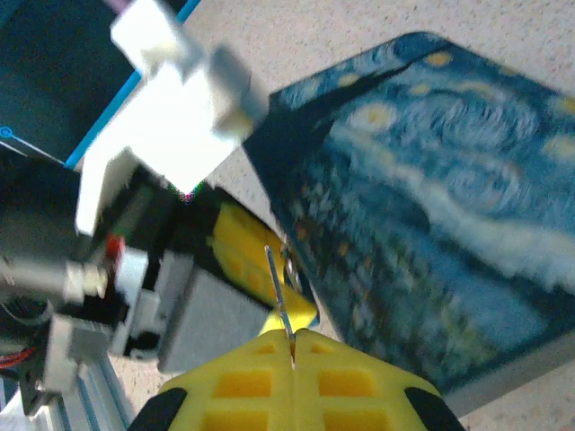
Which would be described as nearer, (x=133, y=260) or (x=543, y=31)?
(x=133, y=260)

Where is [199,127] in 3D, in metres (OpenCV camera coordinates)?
(-0.029, -0.029, 0.112)

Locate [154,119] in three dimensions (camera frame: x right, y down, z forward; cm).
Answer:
(-4.2, -3.1, 10.9)

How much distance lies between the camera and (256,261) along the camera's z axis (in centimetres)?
15.7

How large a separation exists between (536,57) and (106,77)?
2.166 ft

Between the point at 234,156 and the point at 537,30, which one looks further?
the point at 234,156

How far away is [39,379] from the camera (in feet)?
1.20

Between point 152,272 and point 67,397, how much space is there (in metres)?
0.32

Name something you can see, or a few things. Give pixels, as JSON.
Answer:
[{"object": "key", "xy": [277, 289]}, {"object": "tin", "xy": [431, 225]}]

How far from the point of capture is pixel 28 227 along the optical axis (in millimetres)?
126

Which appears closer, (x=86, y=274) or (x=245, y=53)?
(x=86, y=274)

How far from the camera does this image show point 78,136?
0.65 meters

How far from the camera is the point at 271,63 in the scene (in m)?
0.41

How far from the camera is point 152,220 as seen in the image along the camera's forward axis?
13.2cm

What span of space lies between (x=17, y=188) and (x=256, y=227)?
3.97 inches

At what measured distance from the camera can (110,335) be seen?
0.12m

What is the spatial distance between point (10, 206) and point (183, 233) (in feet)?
0.20

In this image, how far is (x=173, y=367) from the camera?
14.3 centimetres
